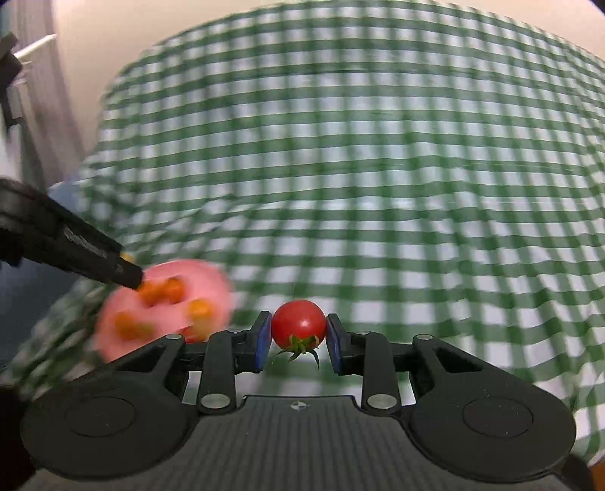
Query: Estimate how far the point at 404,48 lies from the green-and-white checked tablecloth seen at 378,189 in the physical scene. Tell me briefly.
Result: Approximately 0.339 m.
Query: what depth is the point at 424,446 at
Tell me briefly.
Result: Estimated at 0.040 m.
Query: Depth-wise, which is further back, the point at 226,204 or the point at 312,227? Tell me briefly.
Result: The point at 226,204 is more distant.
